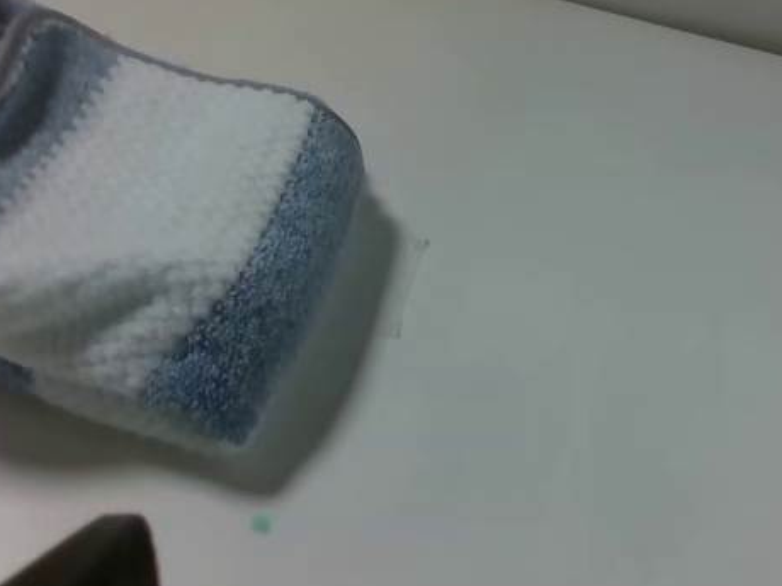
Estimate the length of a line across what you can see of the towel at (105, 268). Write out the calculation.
Real span: about 15.9 cm
Endpoints: (56, 404), (178, 67)
Span in the image = sqrt((178 - 56)^2 + (404 - 67)^2) = 358 px
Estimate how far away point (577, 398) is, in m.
0.467
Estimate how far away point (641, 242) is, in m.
0.539
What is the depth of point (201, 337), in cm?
39.0
